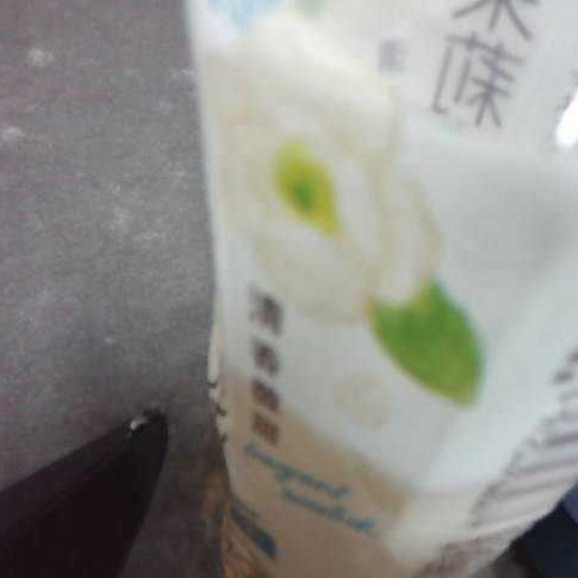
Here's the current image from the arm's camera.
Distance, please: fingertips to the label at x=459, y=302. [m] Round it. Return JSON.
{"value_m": 0.05}

